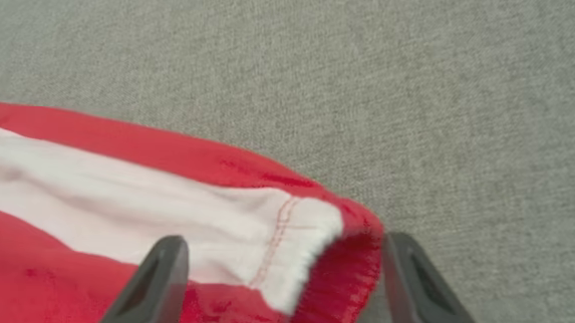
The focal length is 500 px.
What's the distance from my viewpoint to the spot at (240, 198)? It's roughly 5.6 in from the lens.
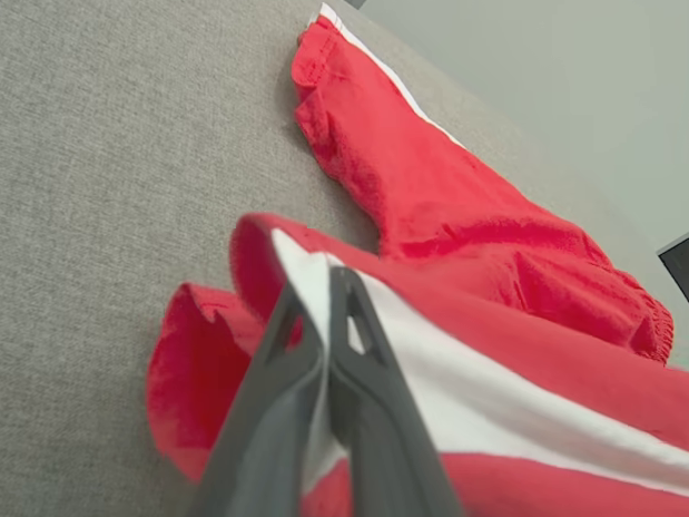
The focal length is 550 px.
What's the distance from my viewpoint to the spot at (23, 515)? It's roughly 5.4 in from the lens.
